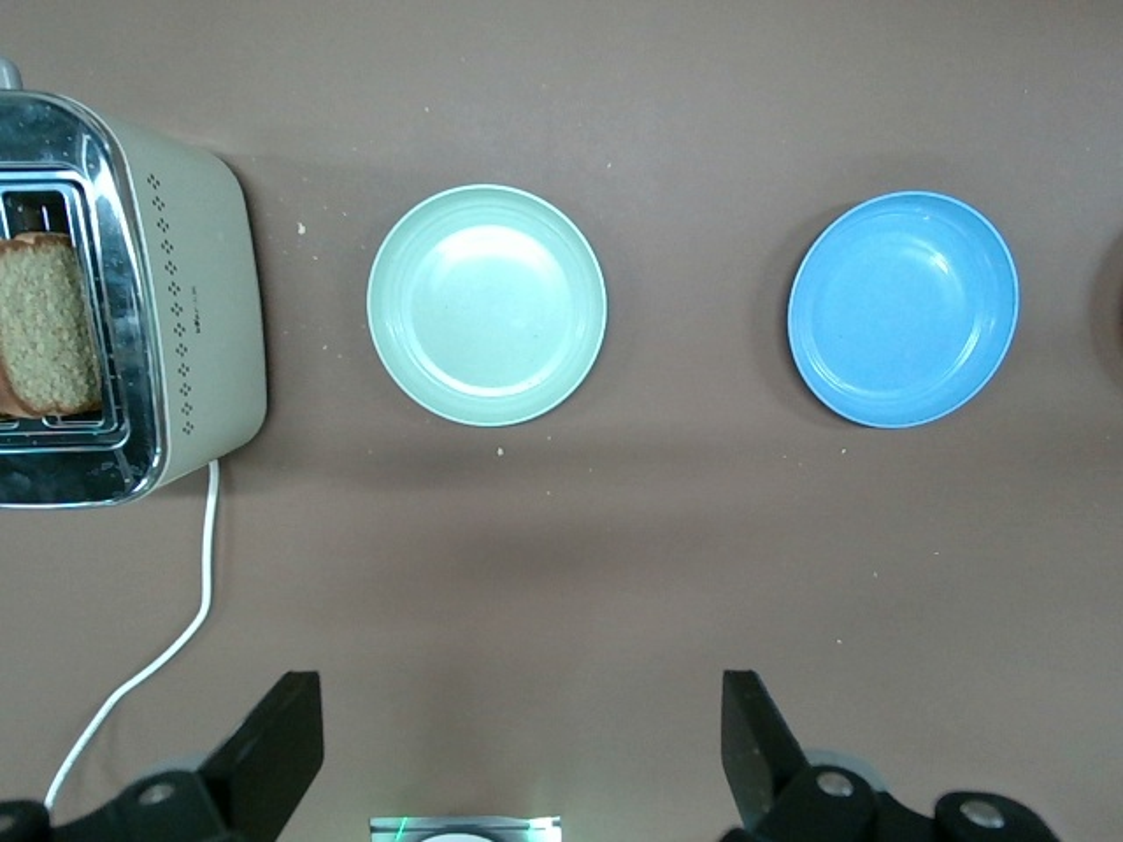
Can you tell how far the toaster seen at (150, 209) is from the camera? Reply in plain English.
From the viewpoint of this photo, the toaster seen at (150, 209) is 41.6 cm away.

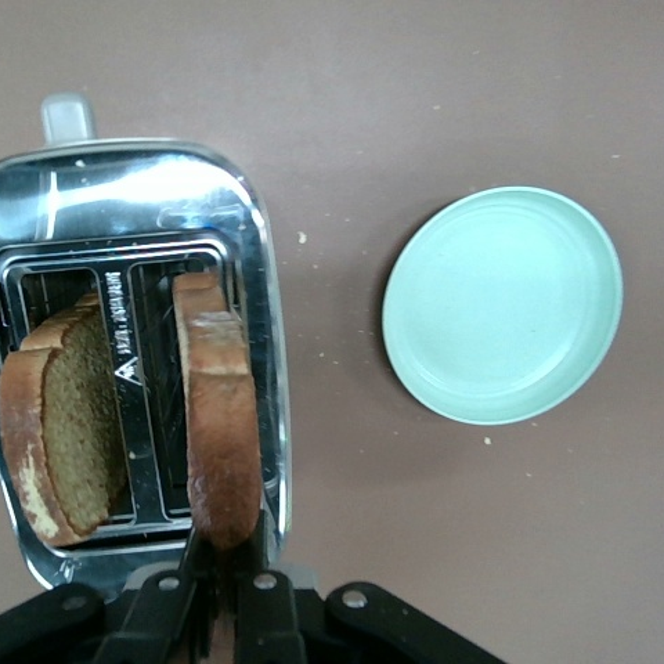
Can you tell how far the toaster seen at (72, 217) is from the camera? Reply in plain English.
From the viewpoint of this photo, the toaster seen at (72, 217) is 24.1 cm away.

